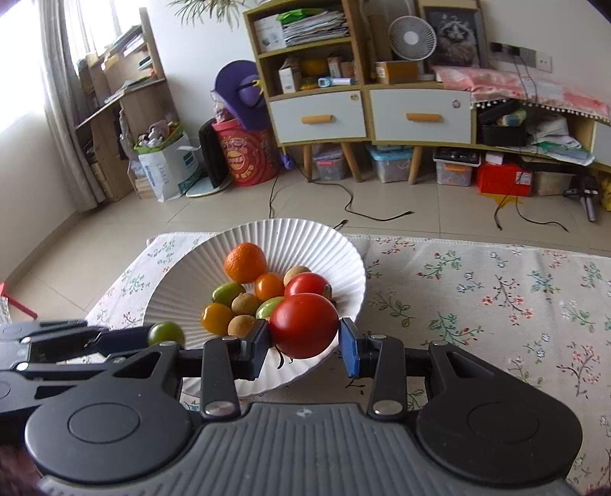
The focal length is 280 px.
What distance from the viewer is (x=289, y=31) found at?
76.3 centimetres

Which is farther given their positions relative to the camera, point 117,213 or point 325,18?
point 117,213

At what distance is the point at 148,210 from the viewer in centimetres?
145.1

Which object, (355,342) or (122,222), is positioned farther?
(122,222)

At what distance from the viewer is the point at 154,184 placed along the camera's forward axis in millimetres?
1416

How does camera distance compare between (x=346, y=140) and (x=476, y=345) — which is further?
(x=346, y=140)

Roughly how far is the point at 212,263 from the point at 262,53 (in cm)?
97.3

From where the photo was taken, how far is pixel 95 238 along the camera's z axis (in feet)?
4.52

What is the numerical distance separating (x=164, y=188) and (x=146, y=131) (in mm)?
396

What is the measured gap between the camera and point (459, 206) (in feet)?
2.88

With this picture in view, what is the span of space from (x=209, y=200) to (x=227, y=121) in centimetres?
39.7

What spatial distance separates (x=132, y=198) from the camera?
171.8 centimetres

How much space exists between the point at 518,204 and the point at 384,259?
35.72 inches

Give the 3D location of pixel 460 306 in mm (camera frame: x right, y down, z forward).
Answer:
(141, 43, 225)

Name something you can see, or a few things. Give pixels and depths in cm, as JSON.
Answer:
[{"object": "large red tomato", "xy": [304, 324], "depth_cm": 13.4}, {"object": "white ribbed plate", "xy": [180, 290], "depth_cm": 27.5}, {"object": "floral tablecloth", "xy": [497, 298], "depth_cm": 21.9}]

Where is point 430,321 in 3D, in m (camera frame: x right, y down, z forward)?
(0.109, 0.053, 0.222)

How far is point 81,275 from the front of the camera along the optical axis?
1.09 m

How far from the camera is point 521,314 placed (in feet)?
0.65
